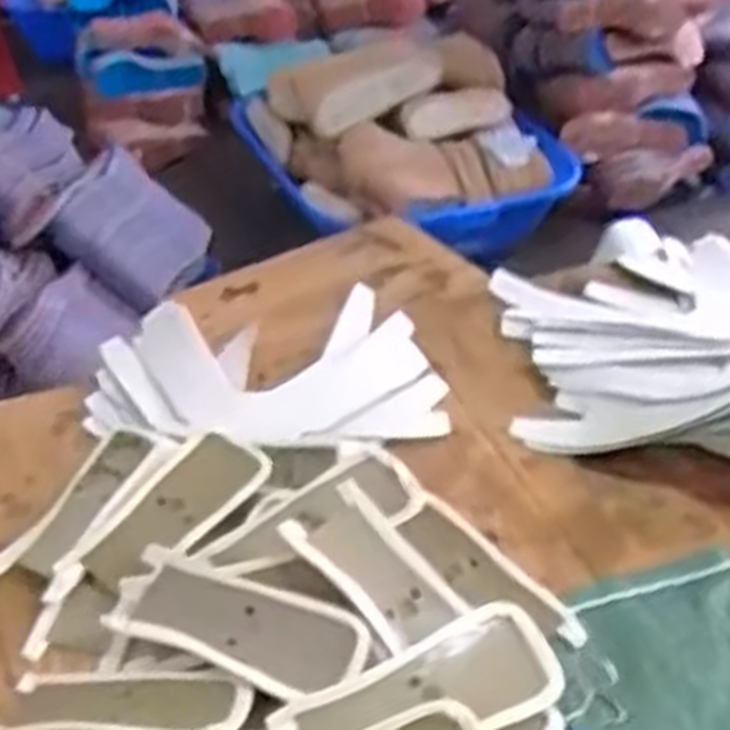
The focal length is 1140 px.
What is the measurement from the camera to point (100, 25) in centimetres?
243.4

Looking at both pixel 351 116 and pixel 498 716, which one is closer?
pixel 498 716

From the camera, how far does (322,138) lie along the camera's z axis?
6.905 feet

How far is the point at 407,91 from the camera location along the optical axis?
2.13 m

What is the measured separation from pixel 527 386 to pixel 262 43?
7.431 ft

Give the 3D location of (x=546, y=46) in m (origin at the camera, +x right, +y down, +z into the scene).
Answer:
(0.348, -0.619, 2.266)

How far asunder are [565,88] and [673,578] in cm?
187.7

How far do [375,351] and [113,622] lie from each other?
0.866ft

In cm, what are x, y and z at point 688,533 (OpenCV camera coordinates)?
(17.2, 9.0, 62.7)

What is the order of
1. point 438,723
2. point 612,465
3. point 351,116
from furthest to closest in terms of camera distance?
point 351,116 → point 612,465 → point 438,723

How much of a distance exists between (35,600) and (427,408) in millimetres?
263

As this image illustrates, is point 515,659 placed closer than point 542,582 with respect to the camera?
Yes

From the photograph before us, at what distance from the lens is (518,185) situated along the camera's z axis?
2.10 meters

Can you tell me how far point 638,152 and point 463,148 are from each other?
0.37 meters

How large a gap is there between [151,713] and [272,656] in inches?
2.33

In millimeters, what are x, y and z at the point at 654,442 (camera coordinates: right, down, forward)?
(159, 43, 645)

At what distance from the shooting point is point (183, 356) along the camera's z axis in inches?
27.68

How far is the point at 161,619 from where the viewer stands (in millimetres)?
527

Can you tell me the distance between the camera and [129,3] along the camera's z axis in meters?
2.62

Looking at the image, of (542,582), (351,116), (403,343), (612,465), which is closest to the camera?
(542,582)

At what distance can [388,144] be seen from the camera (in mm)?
2113

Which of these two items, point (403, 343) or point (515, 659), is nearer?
point (515, 659)

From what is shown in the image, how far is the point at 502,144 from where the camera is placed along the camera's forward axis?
2.15 meters
